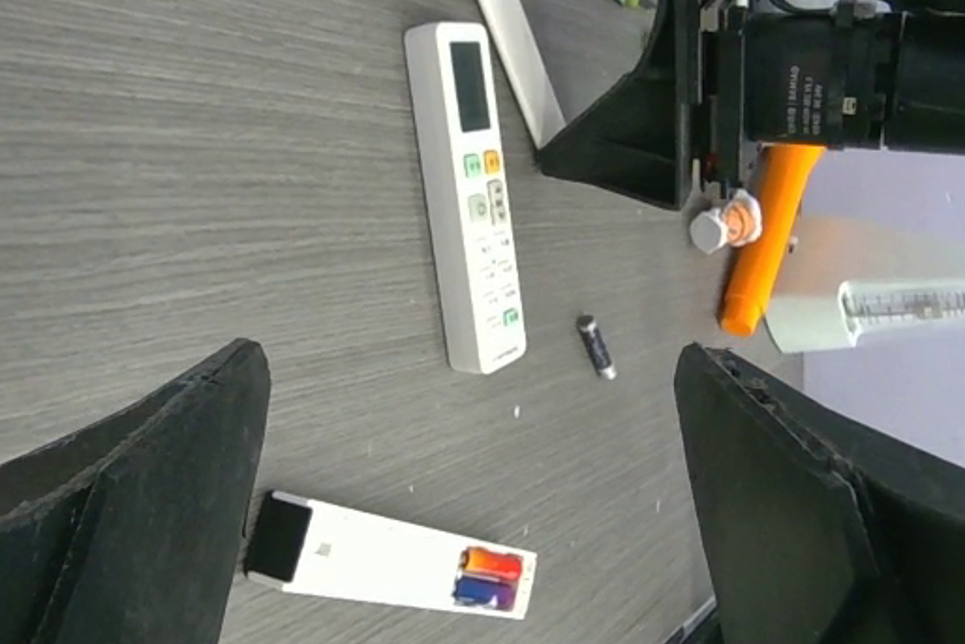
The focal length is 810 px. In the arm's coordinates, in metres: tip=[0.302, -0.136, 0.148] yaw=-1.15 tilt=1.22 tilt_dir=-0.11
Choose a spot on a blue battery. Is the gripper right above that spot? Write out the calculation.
Blue battery: at (475, 590)
Spot straight below the gripper: (93, 340)
Error right in the image ~ 0.157 m
Error up in the image ~ -0.109 m
Image right, in the arm's axes = (cos(yaw), sin(yaw)) = (cos(-1.15), sin(-1.15)) = (0.408, -0.913)
Image up, in the arm's axes = (-sin(yaw), cos(yaw)) = (0.913, 0.408)
Move = error right * image right + error up * image up = 0.157 * (0.408, -0.913) + (-0.109) * (0.913, 0.408) = (-0.035, -0.188) m
New position = tip + move = (0.302, -0.136) + (-0.035, -0.188) = (0.267, -0.324) m
Distance to move = sqrt((-0.035)**2 + (-0.188)**2) = 0.191 m
Lined up (within 0.02 m)? 0.191 >= 0.02, so no
